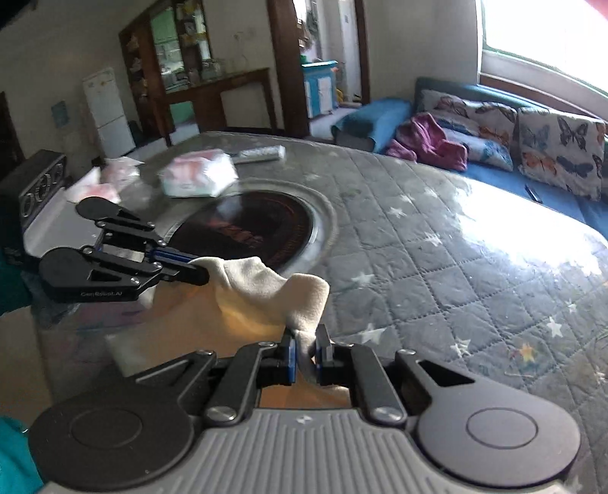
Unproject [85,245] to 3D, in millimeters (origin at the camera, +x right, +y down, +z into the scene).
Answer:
(-183, -15, 182)

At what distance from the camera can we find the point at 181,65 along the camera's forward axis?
3.497 metres

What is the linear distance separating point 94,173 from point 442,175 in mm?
743

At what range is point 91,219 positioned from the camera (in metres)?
0.203

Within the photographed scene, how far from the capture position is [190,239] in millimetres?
411

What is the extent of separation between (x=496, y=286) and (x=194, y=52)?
3.638m

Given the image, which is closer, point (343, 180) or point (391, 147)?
point (343, 180)

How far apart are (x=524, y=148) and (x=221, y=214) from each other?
66.15 inches

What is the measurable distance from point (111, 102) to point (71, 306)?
4309 mm

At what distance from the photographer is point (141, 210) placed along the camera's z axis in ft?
1.675

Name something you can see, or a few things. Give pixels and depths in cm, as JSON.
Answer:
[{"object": "cloth", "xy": [266, 293], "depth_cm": 18.2}, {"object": "remote", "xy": [262, 153], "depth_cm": 59.0}, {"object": "dark round cooktop", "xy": [247, 232], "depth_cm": 40.6}]

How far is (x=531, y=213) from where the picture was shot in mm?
368

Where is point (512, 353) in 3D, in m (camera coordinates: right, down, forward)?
(0.206, 0.090, 0.213)

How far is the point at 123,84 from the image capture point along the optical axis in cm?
312.7

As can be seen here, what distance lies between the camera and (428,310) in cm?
26.9

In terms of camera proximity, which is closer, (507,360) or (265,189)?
(507,360)

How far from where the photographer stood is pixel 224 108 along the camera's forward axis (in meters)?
2.496

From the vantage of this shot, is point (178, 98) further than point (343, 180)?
Yes
